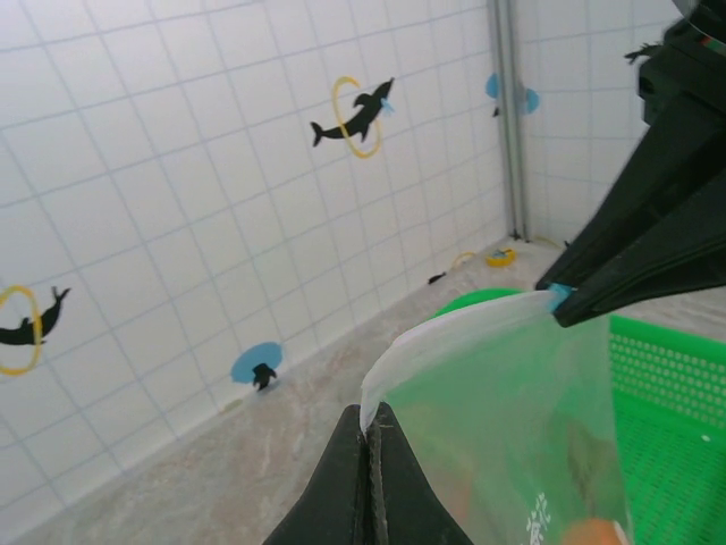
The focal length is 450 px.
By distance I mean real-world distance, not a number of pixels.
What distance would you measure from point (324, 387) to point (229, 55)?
47.7 cm

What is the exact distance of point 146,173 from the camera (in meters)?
0.551

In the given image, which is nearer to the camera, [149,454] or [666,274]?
[666,274]

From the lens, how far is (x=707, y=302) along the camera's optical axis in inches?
24.91

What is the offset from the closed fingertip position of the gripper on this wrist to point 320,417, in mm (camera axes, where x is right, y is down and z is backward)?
(-58, 163, -516)

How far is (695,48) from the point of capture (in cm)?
14.5

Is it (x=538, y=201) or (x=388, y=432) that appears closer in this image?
(x=388, y=432)

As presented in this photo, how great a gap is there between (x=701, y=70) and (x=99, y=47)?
0.567 metres

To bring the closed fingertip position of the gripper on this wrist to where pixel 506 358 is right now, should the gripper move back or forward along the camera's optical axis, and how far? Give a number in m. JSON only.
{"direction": "forward", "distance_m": 0.065}

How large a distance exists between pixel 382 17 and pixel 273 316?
49.8cm

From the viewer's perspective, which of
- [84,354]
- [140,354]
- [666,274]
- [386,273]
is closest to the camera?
[666,274]

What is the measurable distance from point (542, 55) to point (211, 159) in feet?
2.015

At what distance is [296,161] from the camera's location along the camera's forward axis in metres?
0.665

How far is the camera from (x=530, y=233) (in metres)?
0.984

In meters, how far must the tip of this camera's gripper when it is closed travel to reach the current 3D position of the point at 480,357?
0.068

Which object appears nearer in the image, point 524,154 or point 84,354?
point 84,354

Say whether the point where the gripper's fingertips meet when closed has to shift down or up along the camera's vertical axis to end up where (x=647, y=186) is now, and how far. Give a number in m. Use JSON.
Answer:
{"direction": "up", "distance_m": 0.062}

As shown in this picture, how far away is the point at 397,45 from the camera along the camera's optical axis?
2.350 feet

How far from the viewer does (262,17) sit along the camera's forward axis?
1.920 feet

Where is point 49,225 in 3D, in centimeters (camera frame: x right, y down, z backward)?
(-35.8, -5.6, -50.5)

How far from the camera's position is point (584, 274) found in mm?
166

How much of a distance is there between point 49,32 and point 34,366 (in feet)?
1.238

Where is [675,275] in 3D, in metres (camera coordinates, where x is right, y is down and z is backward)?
(0.097, 0.000, -0.137)

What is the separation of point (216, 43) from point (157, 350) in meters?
0.413

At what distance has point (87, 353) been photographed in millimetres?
562

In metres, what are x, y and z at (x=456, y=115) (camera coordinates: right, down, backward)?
(0.177, -0.296, -0.826)

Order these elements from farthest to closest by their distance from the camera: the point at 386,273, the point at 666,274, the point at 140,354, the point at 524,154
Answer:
the point at 524,154, the point at 386,273, the point at 140,354, the point at 666,274
